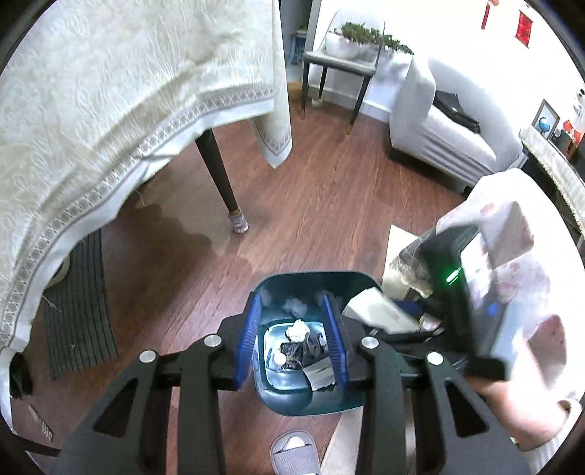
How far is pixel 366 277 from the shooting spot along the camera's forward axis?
36.6 centimetres

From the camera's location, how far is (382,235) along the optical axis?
792 millimetres

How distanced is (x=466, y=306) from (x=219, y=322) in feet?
1.883

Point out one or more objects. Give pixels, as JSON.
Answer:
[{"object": "grey slipper", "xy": [293, 455]}]

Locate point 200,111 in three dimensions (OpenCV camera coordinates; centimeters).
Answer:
(-12.6, -18.2, 25.6)

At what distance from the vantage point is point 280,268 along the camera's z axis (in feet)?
2.211

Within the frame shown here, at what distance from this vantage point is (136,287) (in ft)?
1.871

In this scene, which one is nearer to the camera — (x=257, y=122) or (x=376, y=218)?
(x=257, y=122)

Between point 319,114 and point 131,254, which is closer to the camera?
point 131,254

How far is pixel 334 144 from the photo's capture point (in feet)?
3.622

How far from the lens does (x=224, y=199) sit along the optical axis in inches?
23.58

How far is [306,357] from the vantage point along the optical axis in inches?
19.65

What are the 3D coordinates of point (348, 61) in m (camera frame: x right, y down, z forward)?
(0.325, -1.016, 0.924)

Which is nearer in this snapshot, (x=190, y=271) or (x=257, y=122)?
(x=257, y=122)

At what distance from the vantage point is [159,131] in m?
0.206

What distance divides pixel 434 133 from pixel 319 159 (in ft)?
1.978

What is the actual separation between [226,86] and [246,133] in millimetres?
914

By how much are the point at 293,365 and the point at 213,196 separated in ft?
2.112
